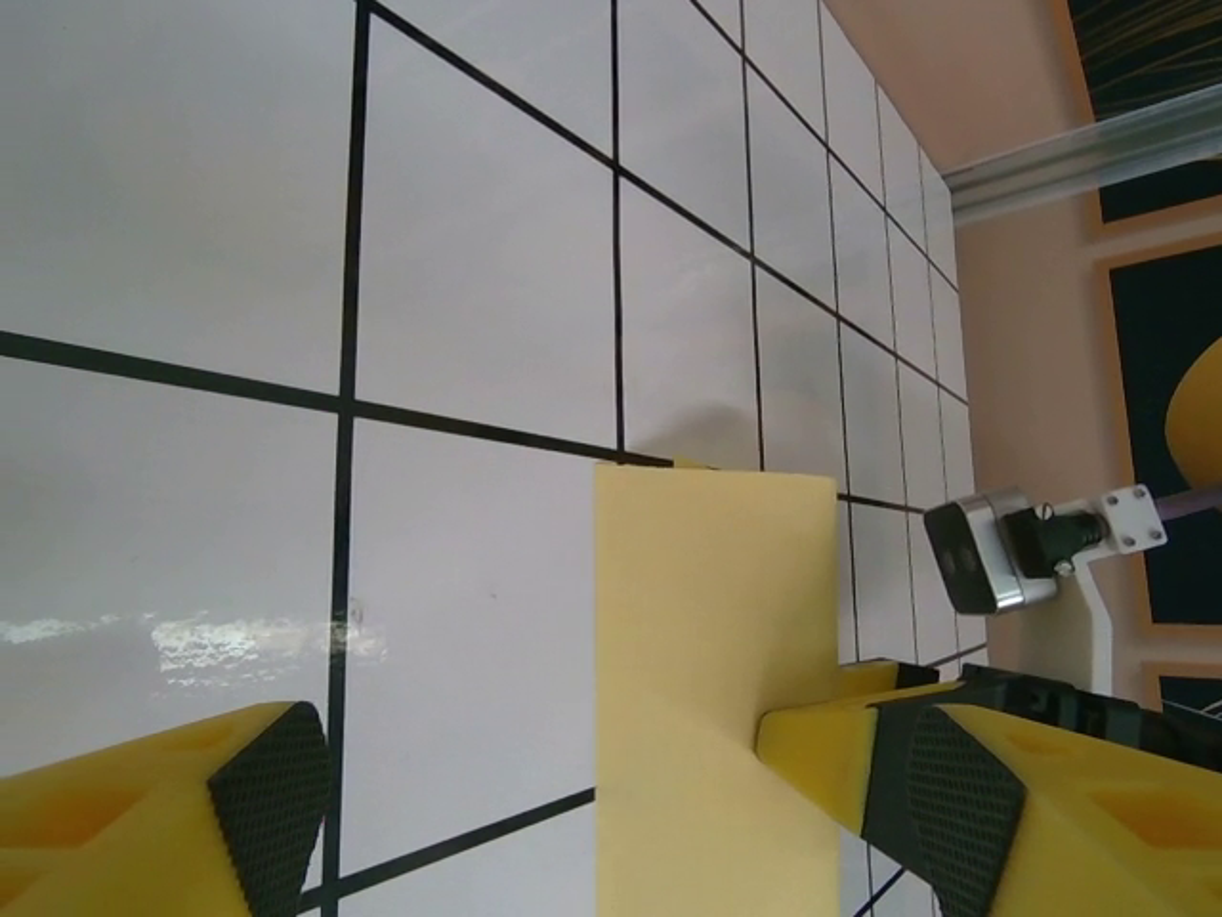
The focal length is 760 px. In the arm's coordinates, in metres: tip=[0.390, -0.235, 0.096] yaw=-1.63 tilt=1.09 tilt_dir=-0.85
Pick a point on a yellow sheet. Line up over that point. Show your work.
Yellow sheet: pixel (715, 558)
Going straight down, the gripper lands at: (257, 697)
Error right in the picture ≈ 0.143 m
Error up in the picture ≈ 0.035 m
Picture right, in the arm's axes = (cos(yaw), sin(yaw)) = (cos(-1.63), sin(-1.63)) = (-0.059, -0.998)
Picture up, in the arm's axes = (-sin(yaw), cos(yaw)) = (0.998, -0.059)
Move = error right × picture right + error up × picture up = 0.143 × (-0.059, -0.998) + 0.035 × (0.998, -0.059) = (0.026, -0.145) m
Target = tip + move = (0.390, -0.235) + (0.026, -0.145) = (0.416, -0.380) m
Distance to move = √(0.026² + (-0.145)²) = 0.147 m
Lined up to begin with (within 0.02 m)? 0.147 ≥ 0.02, so no
